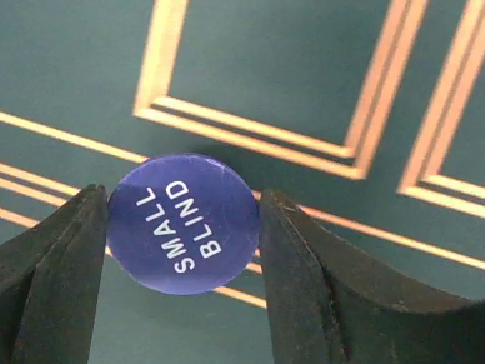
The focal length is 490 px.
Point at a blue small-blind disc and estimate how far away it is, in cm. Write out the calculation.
Location: (184, 213)
Opposite edges: (183, 154), (183, 294)
Apparent size = 294 - 154 = 140 px
Actual size ≈ 4.2 cm
Distance from the camera = focal length · actual size / apparent size = 490 · 4.2 / 140 = 14.7 cm
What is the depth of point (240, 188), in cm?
14.5
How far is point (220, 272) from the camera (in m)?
0.145
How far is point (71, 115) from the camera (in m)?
0.180
